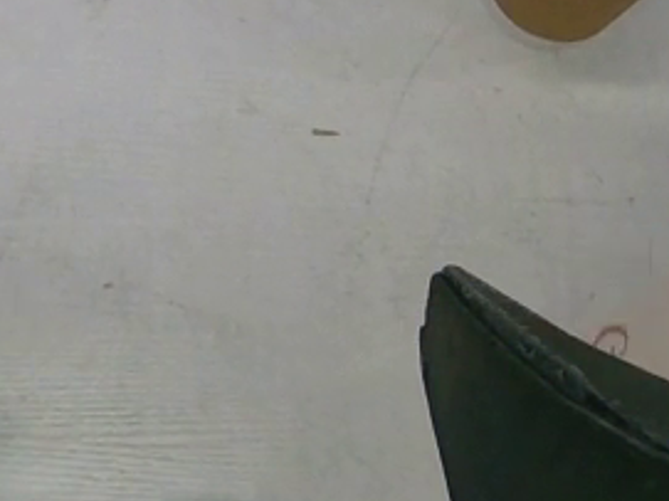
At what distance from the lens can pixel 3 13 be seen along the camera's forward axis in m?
0.43

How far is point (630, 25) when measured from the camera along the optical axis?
1.672 ft

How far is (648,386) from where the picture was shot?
10.2cm

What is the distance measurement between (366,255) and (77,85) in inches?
5.96

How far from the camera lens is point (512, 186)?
1.520 feet

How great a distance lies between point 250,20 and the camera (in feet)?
1.51

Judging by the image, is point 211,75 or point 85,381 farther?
point 211,75

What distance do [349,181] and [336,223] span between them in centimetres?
2.2

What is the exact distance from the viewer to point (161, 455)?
0.39 metres

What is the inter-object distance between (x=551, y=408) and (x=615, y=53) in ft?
1.42

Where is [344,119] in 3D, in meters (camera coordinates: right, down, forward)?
(0.004, -0.061, 0.456)

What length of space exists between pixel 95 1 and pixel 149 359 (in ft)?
0.57

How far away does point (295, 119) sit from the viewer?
450mm

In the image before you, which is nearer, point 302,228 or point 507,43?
point 302,228

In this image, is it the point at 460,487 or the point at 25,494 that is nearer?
the point at 460,487

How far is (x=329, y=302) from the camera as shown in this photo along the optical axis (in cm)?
42.4

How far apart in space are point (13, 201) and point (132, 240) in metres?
0.05

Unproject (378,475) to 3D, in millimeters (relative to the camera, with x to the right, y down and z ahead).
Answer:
(16, 89, 405)

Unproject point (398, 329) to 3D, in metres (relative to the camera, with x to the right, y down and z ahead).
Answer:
(0.026, 0.033, 0.428)

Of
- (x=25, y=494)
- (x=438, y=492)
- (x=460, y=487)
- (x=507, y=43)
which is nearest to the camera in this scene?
(x=460, y=487)

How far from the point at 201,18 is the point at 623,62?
0.21 m

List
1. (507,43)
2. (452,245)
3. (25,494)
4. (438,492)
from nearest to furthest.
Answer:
(25,494)
(438,492)
(452,245)
(507,43)

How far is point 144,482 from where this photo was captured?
1.251 ft
